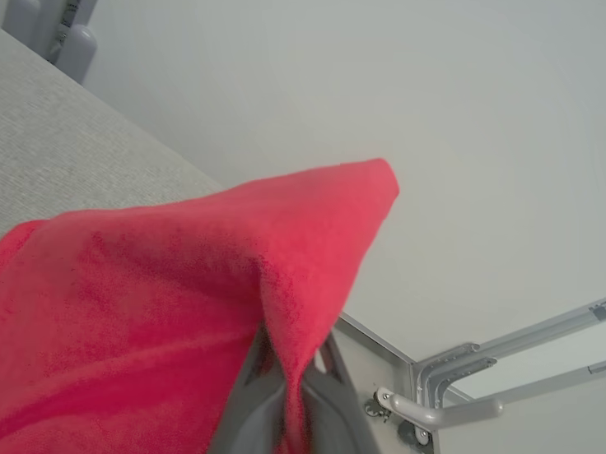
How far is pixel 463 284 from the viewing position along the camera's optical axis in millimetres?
789

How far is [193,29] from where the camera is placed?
56.0 cm

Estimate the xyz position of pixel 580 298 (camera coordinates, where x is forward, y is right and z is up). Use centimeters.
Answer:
(77.6, 52.7, -13.5)

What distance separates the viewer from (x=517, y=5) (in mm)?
510

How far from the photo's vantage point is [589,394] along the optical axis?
0.661 meters

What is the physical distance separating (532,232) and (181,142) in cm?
59.5

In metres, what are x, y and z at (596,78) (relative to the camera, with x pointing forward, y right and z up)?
(0.547, 0.369, 0.186)

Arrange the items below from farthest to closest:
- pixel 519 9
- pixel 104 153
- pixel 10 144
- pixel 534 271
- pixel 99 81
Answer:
pixel 534 271 → pixel 99 81 → pixel 519 9 → pixel 104 153 → pixel 10 144

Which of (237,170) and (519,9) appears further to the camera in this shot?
(237,170)

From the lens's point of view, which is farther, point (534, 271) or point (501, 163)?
point (534, 271)

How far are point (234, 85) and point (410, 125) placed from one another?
25.5 centimetres

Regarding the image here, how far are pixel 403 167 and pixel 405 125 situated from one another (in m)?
0.066

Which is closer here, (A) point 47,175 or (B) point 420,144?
(A) point 47,175

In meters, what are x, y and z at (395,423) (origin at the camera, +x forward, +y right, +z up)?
(0.906, 0.216, -0.457)

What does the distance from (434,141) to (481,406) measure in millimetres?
541

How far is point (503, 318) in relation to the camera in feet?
2.741

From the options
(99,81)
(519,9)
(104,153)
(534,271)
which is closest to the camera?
(104,153)

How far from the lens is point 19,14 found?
551mm

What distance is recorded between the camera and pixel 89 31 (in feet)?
1.885

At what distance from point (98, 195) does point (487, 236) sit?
2.055ft

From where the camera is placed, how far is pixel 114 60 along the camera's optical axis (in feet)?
1.952

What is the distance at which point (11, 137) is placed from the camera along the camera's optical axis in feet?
0.875

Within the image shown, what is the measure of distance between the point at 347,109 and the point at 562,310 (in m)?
0.593
